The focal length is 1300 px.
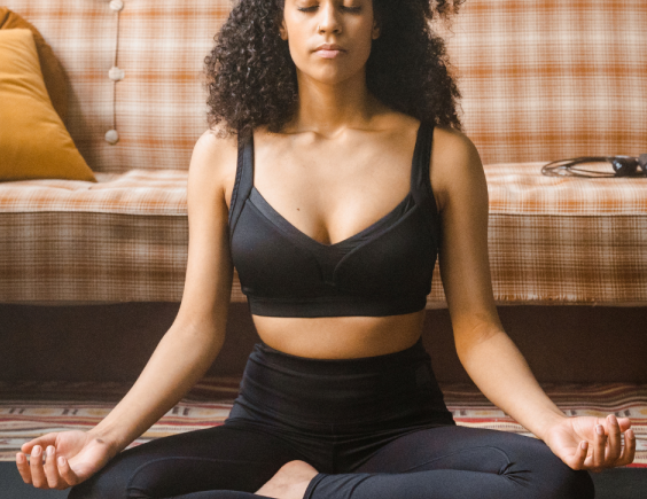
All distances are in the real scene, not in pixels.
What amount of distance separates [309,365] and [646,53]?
4.79ft

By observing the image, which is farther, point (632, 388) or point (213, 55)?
point (632, 388)

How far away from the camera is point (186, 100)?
9.80 feet

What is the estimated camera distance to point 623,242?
8.12ft

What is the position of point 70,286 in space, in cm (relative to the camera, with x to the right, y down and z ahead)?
(-49, 7, 255)

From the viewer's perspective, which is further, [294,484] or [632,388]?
[632,388]

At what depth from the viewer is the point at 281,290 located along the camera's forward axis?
6.03 ft

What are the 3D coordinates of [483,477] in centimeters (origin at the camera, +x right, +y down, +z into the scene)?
(21, 29, 171)

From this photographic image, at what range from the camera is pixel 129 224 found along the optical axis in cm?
253

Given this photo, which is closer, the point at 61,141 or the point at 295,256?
the point at 295,256

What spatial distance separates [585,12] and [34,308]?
1.40 metres

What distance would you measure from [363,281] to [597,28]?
1406 mm

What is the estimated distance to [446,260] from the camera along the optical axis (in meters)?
1.90

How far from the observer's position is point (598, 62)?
9.68ft

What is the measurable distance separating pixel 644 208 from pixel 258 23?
3.16ft

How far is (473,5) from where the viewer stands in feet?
9.82

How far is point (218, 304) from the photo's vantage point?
1892 millimetres

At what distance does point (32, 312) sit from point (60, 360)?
0.37 ft

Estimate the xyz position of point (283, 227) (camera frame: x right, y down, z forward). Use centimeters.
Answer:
(-5, -3, 182)

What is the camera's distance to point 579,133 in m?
2.94

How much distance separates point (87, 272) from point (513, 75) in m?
1.08
